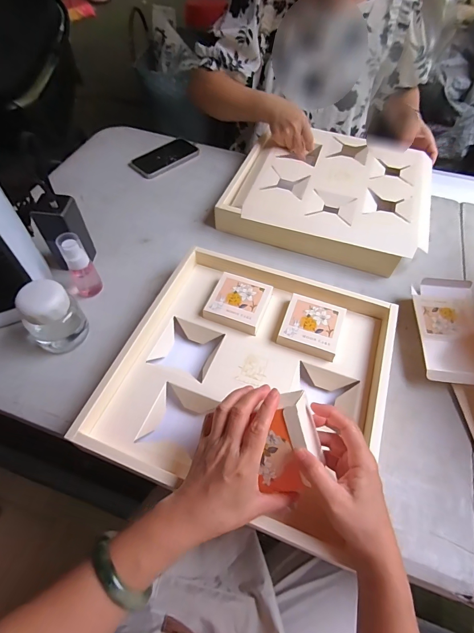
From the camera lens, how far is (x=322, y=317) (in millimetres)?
502

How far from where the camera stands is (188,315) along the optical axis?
1.739ft

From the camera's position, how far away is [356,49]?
750mm

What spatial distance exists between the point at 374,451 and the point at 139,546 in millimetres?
267

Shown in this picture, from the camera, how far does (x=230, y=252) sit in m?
0.648

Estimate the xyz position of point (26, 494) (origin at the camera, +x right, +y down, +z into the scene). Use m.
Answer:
(-0.740, 0.624, 1.176)

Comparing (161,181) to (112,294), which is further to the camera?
(161,181)

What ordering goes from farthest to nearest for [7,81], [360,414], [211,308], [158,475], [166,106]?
[166,106], [7,81], [211,308], [360,414], [158,475]

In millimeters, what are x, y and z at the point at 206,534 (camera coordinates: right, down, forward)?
(-28, 199, 306)

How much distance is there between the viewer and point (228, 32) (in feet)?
2.422

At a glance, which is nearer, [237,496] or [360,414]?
[237,496]

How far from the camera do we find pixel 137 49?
1.900 metres

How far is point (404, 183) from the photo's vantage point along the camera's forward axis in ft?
2.256

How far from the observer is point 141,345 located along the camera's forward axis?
0.476 meters

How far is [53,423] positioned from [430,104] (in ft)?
5.334

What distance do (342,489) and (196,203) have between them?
0.611 metres

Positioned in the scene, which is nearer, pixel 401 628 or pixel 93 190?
pixel 401 628

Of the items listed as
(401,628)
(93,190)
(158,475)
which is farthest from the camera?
(93,190)

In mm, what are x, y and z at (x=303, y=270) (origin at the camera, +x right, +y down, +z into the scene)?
(127, -88, 632)

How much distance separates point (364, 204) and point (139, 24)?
2.041 meters

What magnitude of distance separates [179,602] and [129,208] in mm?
684

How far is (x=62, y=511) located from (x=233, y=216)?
1.234 m

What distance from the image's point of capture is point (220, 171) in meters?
0.777
